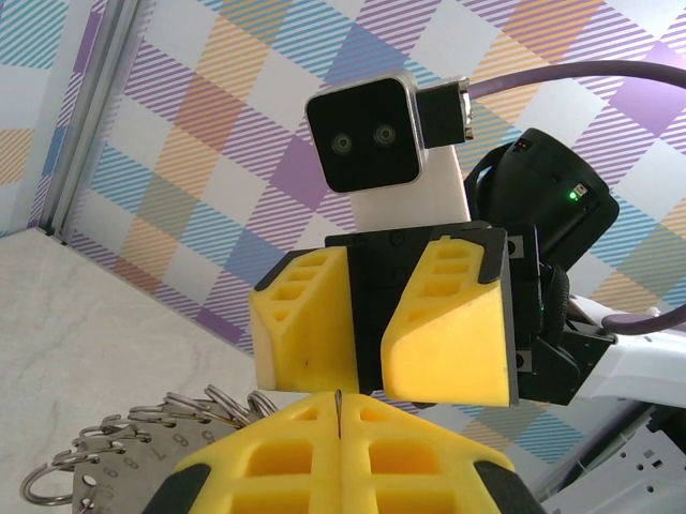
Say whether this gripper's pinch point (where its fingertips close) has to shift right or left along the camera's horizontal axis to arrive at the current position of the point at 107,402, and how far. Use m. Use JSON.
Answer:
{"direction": "left", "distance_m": 0.274}

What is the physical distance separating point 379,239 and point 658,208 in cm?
62.6

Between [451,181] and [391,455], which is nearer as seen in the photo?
[391,455]

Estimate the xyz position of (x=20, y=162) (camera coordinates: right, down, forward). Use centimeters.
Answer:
(-45.6, -13.9, 60.1)

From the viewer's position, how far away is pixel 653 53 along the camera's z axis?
542 mm

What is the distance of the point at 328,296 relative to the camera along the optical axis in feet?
0.470

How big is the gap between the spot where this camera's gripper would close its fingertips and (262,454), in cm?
2.5

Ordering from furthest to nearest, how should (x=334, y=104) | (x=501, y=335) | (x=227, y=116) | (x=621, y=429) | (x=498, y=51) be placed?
(x=621, y=429)
(x=227, y=116)
(x=498, y=51)
(x=334, y=104)
(x=501, y=335)

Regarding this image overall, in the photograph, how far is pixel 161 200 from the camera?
709 mm

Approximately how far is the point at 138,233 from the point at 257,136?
11.08 inches

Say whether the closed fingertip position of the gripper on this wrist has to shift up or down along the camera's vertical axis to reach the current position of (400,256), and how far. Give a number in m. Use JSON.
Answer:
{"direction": "up", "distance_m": 0.036}

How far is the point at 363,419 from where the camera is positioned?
8.0cm

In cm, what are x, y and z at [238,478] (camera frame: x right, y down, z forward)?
(-1.4, 3.2, 6.1)

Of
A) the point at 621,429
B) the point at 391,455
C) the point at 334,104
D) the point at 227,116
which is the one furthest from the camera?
the point at 621,429

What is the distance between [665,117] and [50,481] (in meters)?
0.843

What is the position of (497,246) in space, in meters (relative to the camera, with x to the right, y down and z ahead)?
(0.050, -0.004, 0.131)

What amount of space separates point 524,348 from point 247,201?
1.907 ft

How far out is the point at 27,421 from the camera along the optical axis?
0.433 metres

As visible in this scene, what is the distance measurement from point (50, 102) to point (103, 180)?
0.149 meters

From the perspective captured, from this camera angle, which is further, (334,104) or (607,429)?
(607,429)

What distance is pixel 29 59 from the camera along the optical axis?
52.2cm

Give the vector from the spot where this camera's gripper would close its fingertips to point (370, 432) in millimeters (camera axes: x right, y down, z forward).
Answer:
(5, -5, -20)

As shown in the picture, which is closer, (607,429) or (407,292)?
(407,292)

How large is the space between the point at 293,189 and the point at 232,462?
2.050 feet

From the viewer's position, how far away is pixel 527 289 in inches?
6.58

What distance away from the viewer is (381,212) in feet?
0.608

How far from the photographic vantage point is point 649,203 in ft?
1.989
